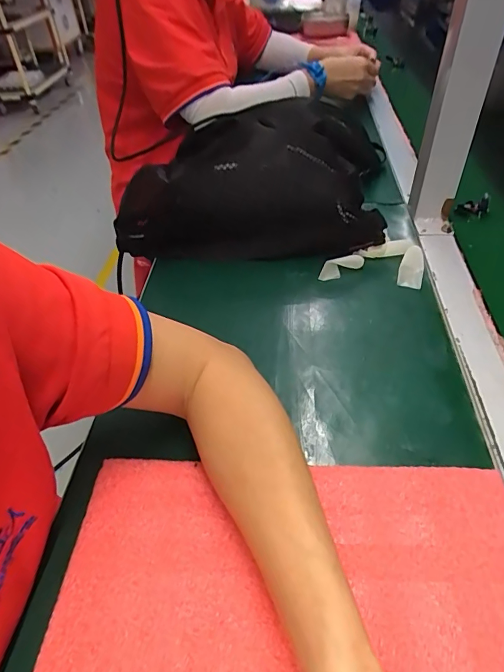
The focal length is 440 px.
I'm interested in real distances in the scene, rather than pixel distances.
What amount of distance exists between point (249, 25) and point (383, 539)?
126.3 centimetres

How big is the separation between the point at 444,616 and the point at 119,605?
17.7 centimetres

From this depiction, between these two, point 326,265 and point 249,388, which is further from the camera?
point 326,265

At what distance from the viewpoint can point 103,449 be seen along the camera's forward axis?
0.33 m

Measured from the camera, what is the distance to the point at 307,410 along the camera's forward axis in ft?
1.14

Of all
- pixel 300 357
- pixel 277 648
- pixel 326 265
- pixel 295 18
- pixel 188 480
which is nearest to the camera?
pixel 277 648

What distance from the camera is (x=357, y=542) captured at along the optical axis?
26.6 centimetres

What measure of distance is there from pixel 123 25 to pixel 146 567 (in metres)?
0.82

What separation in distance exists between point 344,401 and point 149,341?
0.535 feet

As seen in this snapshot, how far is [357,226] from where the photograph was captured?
0.49 metres

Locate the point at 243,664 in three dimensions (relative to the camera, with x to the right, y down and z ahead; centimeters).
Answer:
(-0.4, 16.8, 22.6)

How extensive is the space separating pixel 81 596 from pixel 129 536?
0.128 ft

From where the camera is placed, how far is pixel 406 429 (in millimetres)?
328

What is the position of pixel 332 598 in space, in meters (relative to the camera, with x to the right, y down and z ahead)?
(0.036, 0.116, 0.196)

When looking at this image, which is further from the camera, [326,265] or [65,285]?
[326,265]

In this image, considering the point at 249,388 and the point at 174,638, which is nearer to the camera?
the point at 174,638

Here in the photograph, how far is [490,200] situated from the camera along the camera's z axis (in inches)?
21.44

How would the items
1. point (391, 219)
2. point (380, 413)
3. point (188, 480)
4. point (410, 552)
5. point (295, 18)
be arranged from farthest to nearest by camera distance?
point (295, 18) > point (391, 219) > point (380, 413) > point (188, 480) > point (410, 552)

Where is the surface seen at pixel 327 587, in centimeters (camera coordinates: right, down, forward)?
(3.4, 11.3, 20.0)

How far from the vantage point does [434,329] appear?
15.88 inches

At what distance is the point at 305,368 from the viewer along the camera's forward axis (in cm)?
38.1

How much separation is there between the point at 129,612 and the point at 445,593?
0.17 meters

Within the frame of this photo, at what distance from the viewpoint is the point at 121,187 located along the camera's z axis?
98.7 centimetres
